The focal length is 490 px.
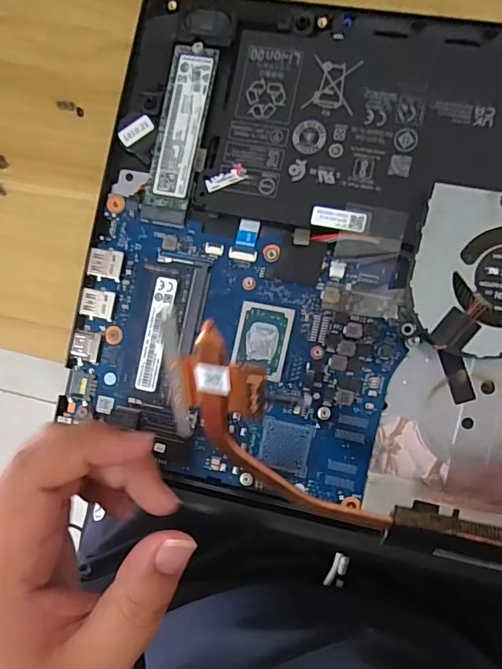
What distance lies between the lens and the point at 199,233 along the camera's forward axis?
25.3 cm

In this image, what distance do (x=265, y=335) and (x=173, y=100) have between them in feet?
0.401

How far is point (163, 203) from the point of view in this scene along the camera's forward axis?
25.3 cm

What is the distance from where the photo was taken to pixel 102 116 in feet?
0.879

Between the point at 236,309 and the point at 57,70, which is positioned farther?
the point at 57,70

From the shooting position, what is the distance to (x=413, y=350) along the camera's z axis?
0.243 m

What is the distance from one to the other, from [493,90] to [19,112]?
0.755ft

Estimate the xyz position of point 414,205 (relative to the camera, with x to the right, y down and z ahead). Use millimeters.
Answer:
(73, -55, 245)

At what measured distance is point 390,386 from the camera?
0.242 m

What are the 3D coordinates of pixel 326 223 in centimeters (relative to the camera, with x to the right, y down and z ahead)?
(3.4, -4.9, 24.6)

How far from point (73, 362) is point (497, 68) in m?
0.238

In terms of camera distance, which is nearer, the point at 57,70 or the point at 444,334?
the point at 444,334

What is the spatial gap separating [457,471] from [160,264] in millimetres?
173

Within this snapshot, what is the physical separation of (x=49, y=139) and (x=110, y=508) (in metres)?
0.194

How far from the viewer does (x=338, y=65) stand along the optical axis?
10.06 inches

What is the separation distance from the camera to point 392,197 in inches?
9.70

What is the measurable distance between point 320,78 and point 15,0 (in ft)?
0.549

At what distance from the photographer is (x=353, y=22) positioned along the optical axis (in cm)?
26.6

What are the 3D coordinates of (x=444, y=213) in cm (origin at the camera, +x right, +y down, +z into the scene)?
(8.2, -5.0, 23.5)

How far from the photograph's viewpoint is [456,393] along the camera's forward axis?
23.9cm
